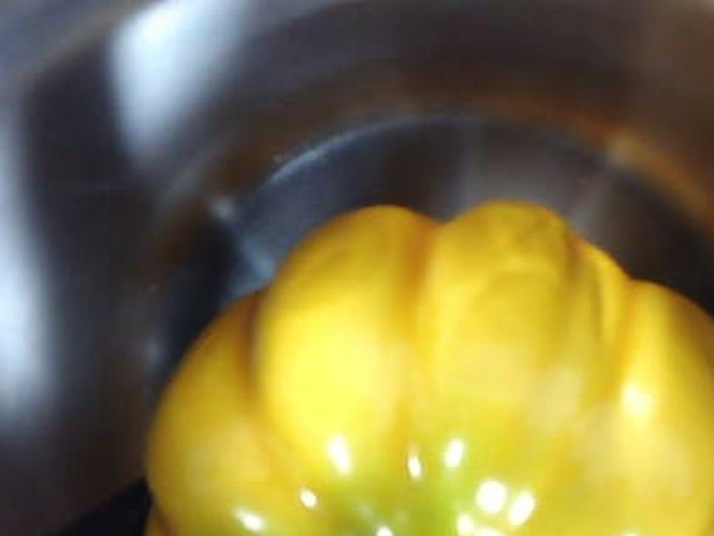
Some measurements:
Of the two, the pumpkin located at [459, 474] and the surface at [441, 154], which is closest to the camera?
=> The pumpkin located at [459, 474].
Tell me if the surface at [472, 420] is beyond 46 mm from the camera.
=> Yes.
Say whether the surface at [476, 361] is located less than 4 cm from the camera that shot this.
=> No.
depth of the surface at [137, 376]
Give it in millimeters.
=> Roughly 153 mm.
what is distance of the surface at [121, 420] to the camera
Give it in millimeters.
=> Roughly 153 mm.
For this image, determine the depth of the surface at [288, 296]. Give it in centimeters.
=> Roughly 8.8 cm.
